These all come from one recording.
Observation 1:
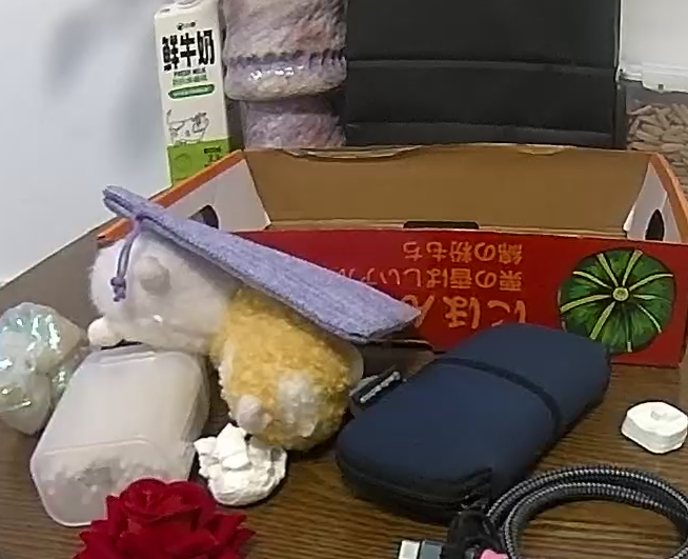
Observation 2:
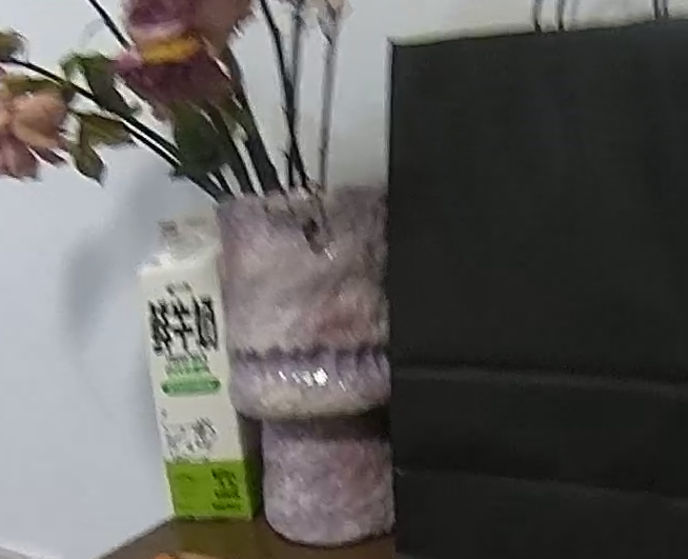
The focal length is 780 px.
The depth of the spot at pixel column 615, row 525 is 40.1cm.
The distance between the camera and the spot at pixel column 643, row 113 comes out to 38.4cm.
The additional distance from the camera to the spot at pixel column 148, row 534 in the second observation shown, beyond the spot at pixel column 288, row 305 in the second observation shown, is 8.9cm.
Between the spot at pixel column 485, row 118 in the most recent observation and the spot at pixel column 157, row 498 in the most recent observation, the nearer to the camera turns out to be the spot at pixel column 485, row 118 in the most recent observation.
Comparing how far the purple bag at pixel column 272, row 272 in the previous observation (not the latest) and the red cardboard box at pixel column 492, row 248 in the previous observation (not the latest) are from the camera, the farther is the red cardboard box.
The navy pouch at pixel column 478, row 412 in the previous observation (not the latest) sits 30.3cm from the camera.
